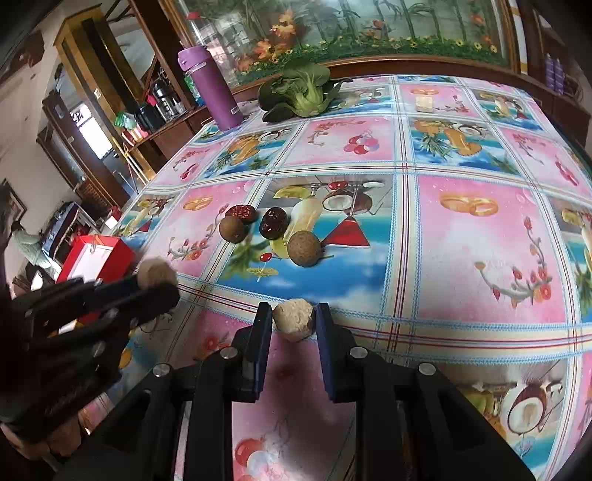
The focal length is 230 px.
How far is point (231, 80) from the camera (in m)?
1.08
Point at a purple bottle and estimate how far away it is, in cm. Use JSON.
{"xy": [212, 82], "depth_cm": 35.4}
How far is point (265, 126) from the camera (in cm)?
35.8
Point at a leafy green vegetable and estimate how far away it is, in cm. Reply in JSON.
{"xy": [305, 91], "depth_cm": 28.5}
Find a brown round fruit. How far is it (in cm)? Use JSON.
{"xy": [305, 251], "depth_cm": 14.2}
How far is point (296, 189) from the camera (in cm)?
20.8
